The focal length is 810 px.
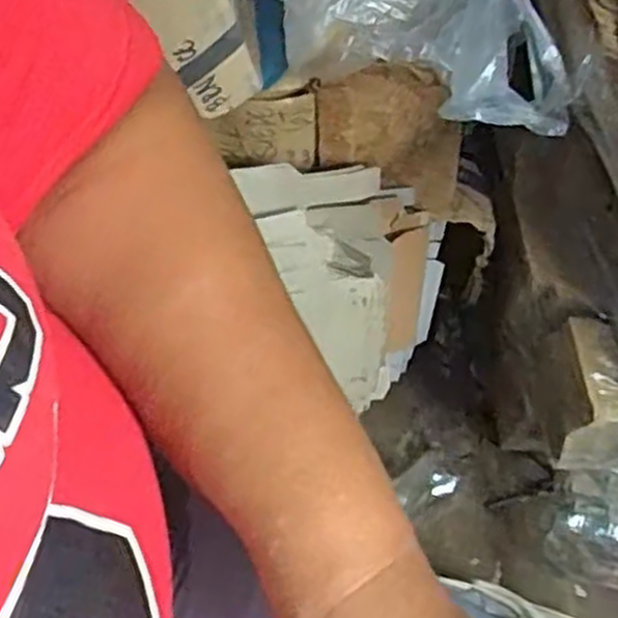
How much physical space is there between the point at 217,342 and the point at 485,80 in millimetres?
256

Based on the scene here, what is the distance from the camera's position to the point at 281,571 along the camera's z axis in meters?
0.249

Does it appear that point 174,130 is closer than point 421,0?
Yes

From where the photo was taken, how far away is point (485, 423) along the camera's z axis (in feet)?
2.740

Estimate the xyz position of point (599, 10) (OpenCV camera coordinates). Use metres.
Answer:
(0.170, -0.174, 0.451)

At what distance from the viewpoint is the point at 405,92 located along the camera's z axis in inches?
22.10

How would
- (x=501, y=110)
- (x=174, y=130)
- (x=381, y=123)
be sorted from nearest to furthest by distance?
(x=174, y=130) < (x=501, y=110) < (x=381, y=123)

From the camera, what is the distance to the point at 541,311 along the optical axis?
67.3 centimetres

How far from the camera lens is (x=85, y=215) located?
0.886 feet

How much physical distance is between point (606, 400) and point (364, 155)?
25.7 cm

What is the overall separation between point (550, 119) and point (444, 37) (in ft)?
0.266

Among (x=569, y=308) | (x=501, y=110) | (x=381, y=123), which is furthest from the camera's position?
(x=569, y=308)

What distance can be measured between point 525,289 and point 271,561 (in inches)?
18.77

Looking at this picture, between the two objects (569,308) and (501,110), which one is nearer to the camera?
(501,110)

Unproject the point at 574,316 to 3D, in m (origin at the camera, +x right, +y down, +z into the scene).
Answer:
(0.209, 0.004, 0.646)

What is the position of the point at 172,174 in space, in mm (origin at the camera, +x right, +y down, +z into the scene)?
(-47, -47, 276)

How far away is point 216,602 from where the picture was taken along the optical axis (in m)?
0.301

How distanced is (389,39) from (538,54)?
88mm

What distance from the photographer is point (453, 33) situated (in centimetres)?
46.8

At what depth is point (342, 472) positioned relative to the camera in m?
0.258

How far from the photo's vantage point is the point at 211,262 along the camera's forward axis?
27.4 centimetres

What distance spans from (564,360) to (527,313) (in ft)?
0.155
